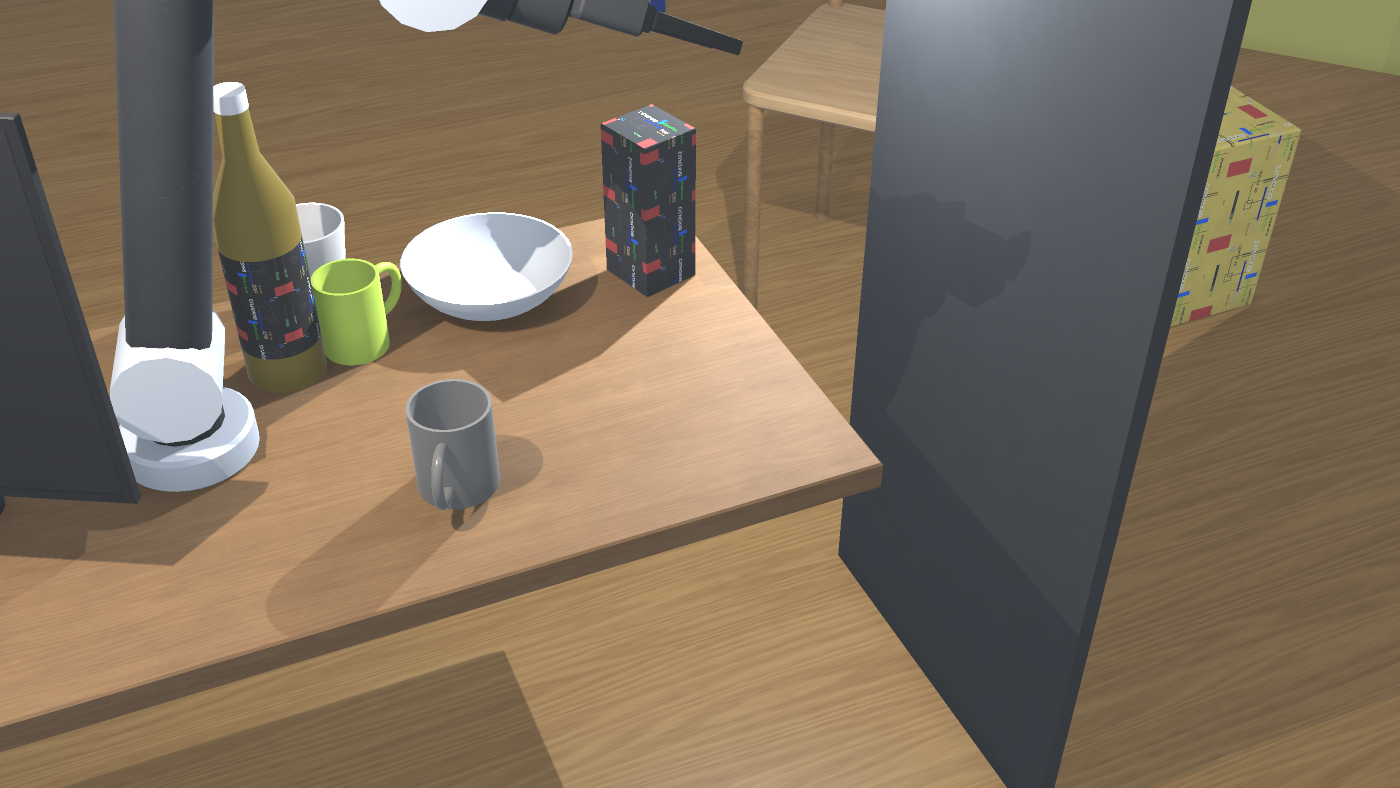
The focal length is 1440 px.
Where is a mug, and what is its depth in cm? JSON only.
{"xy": [355, 312], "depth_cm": 139.2}
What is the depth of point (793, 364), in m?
1.432
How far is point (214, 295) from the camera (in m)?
2.743
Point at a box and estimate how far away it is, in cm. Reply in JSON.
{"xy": [649, 198], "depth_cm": 145.3}
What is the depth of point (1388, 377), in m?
2.553
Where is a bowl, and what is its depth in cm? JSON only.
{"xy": [487, 265], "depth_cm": 155.9}
